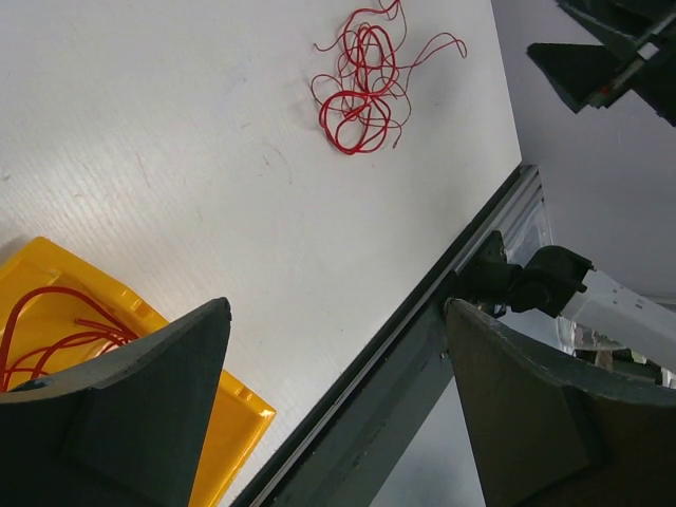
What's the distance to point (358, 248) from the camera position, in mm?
451 millimeters
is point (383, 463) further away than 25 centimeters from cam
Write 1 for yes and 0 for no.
1
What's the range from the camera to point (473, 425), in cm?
12.0 centimeters
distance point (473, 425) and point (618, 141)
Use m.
0.744 meters
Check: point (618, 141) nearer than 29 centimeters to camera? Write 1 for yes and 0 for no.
0
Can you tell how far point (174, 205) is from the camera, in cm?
30.5 centimeters
